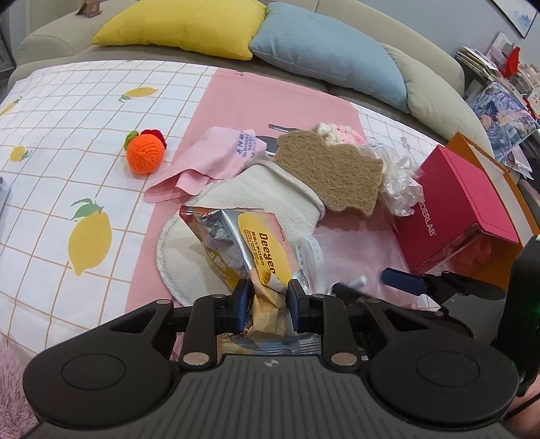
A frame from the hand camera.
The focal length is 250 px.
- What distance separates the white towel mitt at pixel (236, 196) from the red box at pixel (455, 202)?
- about 21.8 centimetres
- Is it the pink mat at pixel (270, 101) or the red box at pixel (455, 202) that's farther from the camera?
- the pink mat
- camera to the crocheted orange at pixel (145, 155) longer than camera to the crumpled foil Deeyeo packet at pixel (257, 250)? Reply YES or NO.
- YES
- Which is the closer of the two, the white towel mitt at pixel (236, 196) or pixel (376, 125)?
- the white towel mitt at pixel (236, 196)
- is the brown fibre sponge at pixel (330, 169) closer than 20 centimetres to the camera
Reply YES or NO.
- NO
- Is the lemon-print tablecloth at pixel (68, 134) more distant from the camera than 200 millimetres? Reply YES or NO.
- YES
